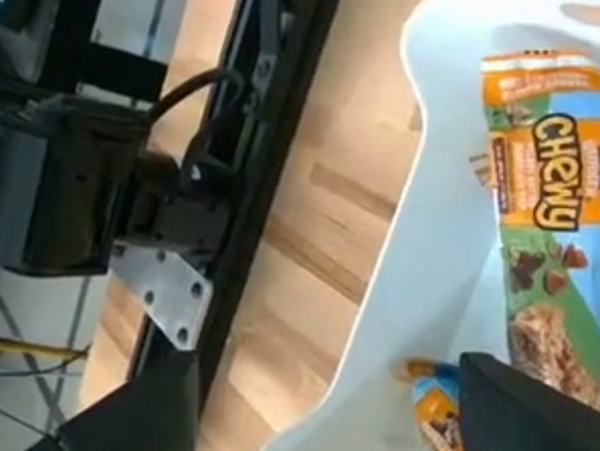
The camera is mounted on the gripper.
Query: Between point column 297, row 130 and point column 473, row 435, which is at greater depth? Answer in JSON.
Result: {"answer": "point column 297, row 130"}
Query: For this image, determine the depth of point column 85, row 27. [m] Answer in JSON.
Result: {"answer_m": 0.62}
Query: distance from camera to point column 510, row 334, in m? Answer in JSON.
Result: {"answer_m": 0.21}
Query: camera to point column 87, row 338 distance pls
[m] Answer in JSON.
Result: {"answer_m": 2.61}
